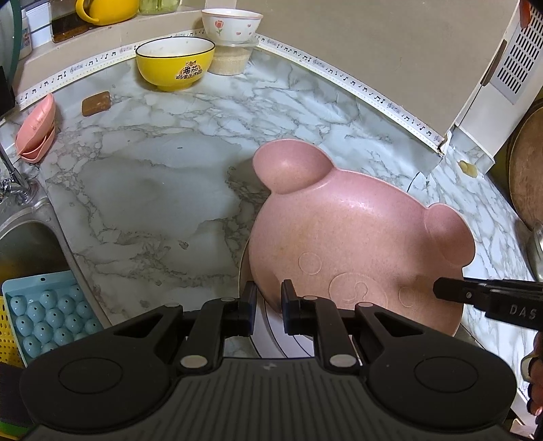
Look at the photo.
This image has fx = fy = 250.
Depth reading at the surface at 320,290 in cm?
17.3
Depth of the surface at 87,107 from the viewer in cm?
28.7
Find the real distance, not the image one, between the surface at 233,366 and the surface at 116,81. (Unit: cm)
47.2
Tell me how far into the scene the surface at 175,141 sits, measured from the camera. (Unit: cm)
28.7
what is distance of the surface at 347,94 to the camera
(Unit: cm)
36.6
